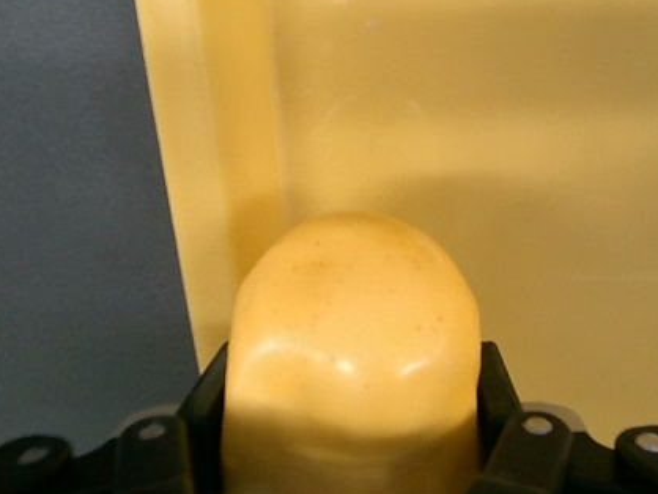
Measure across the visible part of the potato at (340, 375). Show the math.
Actual span ≈ 5.2 cm
Edge pixels: (227, 375), (477, 375)
Span in pixels = 477 - 227 = 250 px
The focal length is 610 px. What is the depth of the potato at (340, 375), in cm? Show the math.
Depth = focal length * actual span / span in pixels = 610 * 5.2 / 250 = 12.7 cm
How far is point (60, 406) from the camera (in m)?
0.207
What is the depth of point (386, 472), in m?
0.118
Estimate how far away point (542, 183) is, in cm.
18.0
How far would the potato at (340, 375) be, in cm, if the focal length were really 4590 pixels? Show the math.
Depth = focal length * actual span / span in pixels = 4590 * 5.2 / 250 = 95.5 cm
